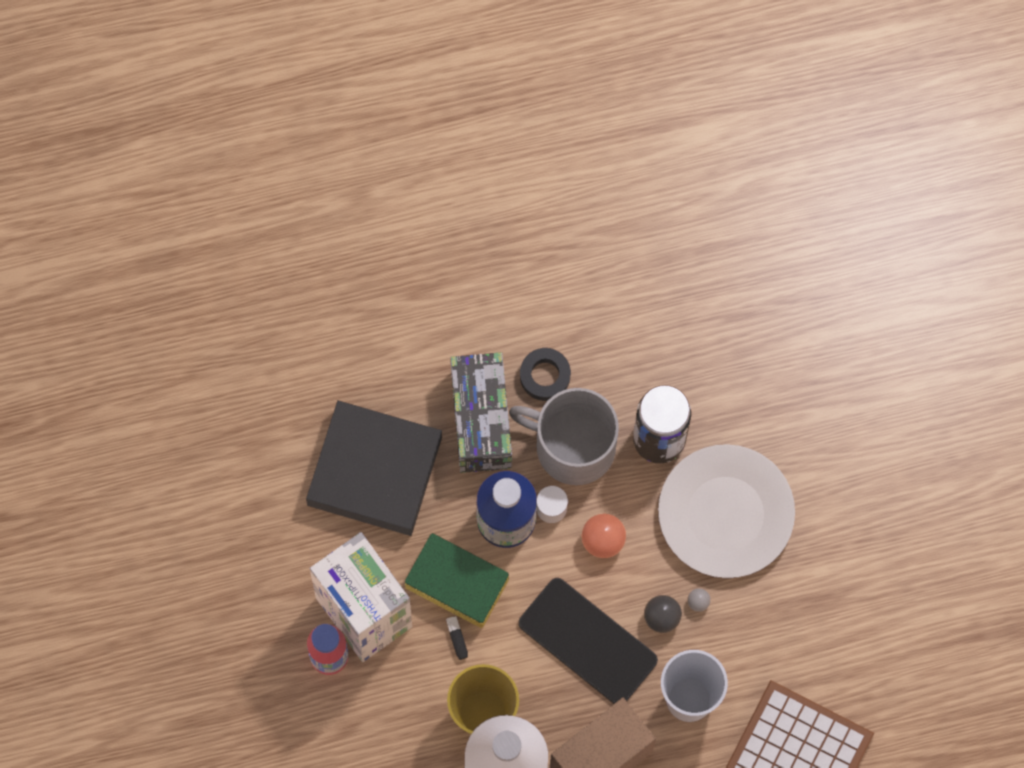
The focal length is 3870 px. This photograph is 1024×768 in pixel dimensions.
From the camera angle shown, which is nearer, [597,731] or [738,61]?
[597,731]

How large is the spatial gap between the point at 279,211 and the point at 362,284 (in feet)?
0.428

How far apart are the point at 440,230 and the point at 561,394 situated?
27.4 cm

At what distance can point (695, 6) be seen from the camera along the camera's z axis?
4.542 meters

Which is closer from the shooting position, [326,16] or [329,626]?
[329,626]

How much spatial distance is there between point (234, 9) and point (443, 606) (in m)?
0.756

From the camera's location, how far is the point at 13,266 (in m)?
4.456

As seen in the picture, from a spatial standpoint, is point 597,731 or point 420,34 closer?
point 597,731

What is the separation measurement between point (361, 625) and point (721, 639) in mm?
433

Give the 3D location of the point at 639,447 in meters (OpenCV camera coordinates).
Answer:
(0.144, 0.072, 4.372)

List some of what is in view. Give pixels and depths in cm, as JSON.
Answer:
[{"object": "box", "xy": [374, 468], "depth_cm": 436.1}, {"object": "cup", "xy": [693, 684], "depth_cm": 433.5}]

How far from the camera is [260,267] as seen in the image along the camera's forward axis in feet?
14.626

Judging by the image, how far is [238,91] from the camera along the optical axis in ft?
14.801

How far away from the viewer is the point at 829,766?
4.303 metres

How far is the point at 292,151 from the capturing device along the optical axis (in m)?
4.493

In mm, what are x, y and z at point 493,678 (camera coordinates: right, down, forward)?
(-20, 326, 4282)

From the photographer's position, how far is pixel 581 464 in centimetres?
430.7

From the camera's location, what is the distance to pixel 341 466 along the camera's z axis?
436.1 centimetres
